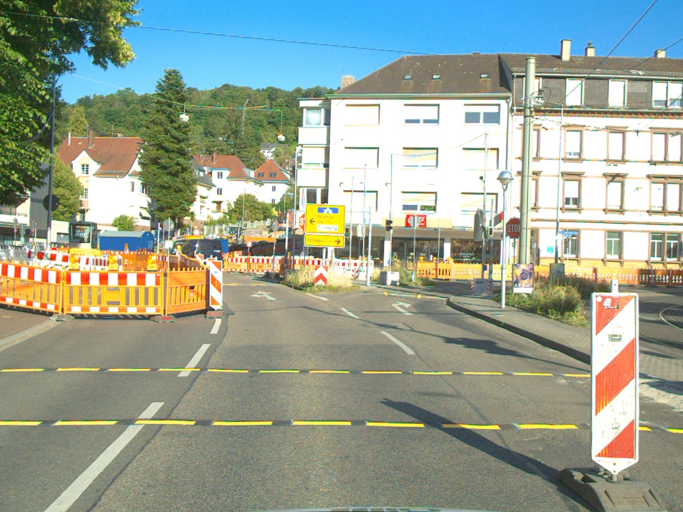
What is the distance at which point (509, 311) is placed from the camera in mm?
18052

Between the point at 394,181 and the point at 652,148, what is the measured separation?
18106 millimetres

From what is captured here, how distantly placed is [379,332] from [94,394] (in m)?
6.79

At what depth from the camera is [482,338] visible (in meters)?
12.7

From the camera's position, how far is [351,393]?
7.54 meters

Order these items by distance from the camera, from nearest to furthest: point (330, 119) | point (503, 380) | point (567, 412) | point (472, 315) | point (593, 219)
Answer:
point (567, 412)
point (503, 380)
point (472, 315)
point (593, 219)
point (330, 119)

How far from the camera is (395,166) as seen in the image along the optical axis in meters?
49.1

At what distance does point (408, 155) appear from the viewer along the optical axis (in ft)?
161

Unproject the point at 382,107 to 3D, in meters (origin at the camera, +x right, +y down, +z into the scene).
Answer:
(2.93, -10.11, 49.28)

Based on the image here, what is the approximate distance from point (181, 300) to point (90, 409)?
910 cm

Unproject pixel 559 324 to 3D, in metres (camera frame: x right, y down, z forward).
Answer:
(4.80, 1.43, 15.14)

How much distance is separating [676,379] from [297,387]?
4.62 m

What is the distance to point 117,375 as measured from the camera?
846 centimetres

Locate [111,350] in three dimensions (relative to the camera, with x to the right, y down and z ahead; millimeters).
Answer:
(-3510, 1372, 10573)

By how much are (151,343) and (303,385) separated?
13.9 feet

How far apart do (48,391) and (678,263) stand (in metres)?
47.8

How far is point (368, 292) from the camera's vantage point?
26.5 m

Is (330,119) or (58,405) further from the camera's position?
(330,119)

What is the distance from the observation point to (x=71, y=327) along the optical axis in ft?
44.7

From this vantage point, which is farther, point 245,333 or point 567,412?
point 245,333

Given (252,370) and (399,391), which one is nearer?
(399,391)

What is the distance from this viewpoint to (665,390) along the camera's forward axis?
793 cm

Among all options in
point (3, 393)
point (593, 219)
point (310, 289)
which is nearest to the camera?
point (3, 393)
